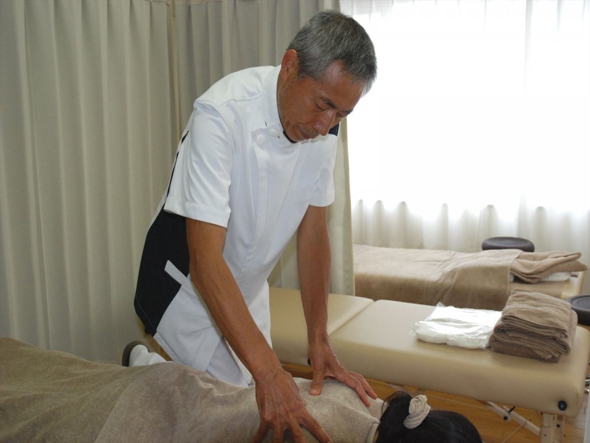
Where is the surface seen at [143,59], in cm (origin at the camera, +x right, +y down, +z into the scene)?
(-82, -88, 289)

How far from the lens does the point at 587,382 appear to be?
7.93ft

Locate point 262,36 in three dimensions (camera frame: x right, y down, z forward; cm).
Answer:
(-18, -102, 295)

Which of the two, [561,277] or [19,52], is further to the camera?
[561,277]

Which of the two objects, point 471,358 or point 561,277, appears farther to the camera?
point 561,277

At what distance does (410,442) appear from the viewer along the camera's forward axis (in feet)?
3.36

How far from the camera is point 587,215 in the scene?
3.99 meters

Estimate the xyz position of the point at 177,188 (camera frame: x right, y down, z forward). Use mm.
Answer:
(-258, -72, 1173)

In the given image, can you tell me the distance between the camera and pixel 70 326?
2590 mm

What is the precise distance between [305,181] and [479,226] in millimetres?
3254

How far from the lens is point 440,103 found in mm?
4395

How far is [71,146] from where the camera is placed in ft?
8.35

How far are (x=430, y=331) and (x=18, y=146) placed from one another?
188 cm

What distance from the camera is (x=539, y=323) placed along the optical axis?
6.22 ft

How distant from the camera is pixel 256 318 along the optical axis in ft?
5.37

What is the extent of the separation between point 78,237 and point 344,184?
139 cm

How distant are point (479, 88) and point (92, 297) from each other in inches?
129

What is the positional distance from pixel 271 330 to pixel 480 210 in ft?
8.80

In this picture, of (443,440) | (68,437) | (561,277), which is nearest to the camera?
(443,440)

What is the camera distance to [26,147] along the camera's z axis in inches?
89.2

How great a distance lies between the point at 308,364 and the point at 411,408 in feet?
3.77

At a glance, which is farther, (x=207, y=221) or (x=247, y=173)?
(x=247, y=173)

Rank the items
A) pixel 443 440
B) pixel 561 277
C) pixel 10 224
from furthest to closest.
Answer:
1. pixel 561 277
2. pixel 10 224
3. pixel 443 440
